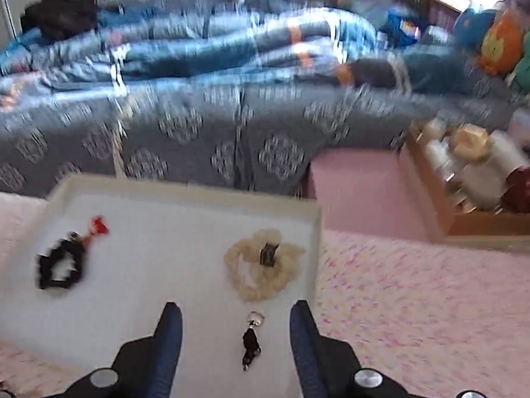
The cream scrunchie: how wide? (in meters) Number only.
0.070
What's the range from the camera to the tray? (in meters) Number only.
0.359
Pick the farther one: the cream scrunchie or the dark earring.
cream scrunchie
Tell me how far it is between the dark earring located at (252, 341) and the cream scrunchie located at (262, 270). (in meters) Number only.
0.073
